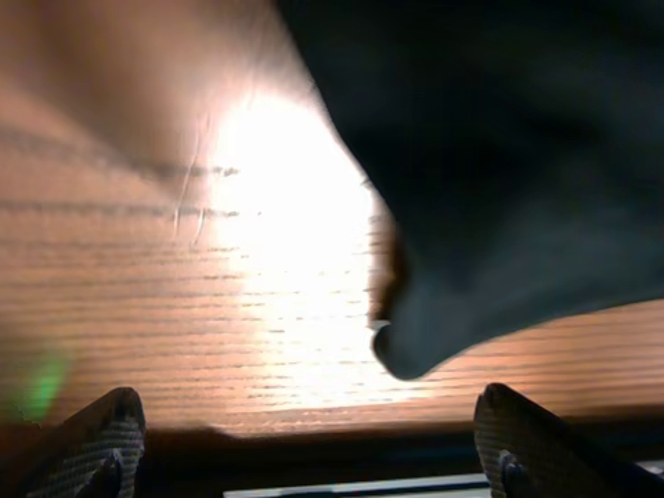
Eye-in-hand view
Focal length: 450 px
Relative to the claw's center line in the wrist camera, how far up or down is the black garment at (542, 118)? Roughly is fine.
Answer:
up: 2 inches
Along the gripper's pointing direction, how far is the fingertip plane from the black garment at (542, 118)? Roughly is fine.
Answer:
approximately 2 inches
